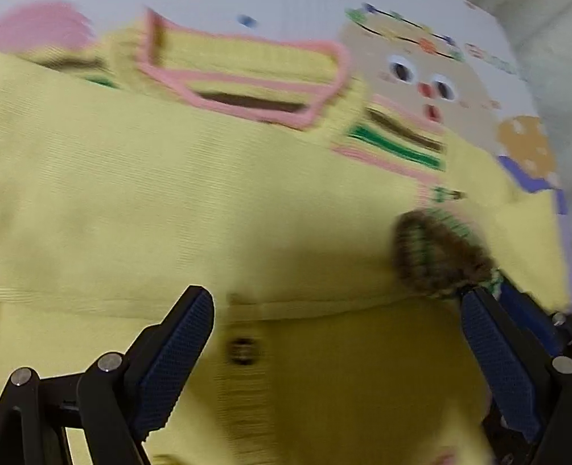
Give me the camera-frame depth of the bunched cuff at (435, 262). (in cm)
17.5 cm.
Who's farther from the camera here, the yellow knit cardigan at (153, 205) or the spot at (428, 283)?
The spot at (428, 283).
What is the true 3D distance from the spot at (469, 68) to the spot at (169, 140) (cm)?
30.2 cm.
